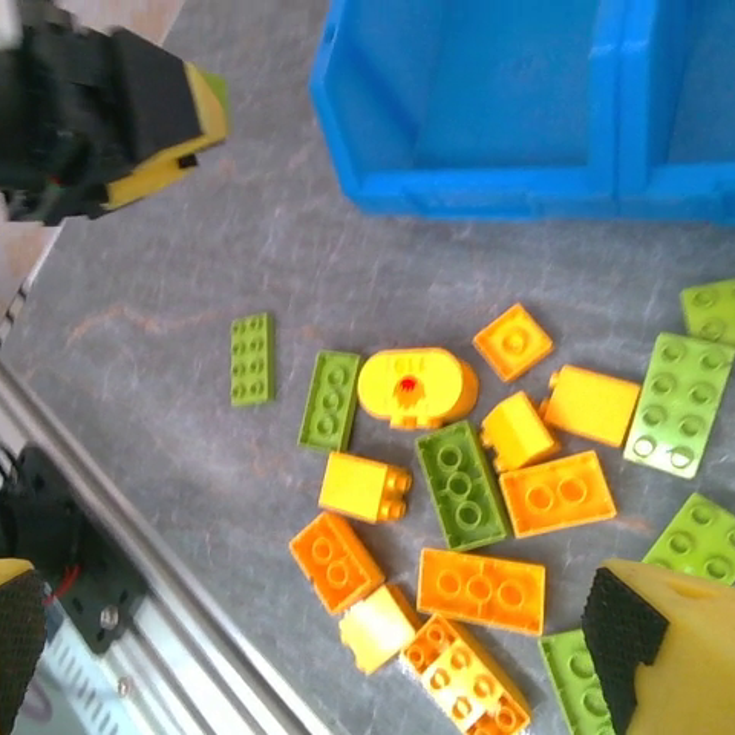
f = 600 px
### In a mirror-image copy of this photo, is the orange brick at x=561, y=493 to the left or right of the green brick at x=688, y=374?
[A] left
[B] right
[B]

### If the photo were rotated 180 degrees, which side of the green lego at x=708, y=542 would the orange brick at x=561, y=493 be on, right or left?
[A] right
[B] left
[A]

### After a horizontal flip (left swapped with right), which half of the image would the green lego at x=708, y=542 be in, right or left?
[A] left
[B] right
[A]

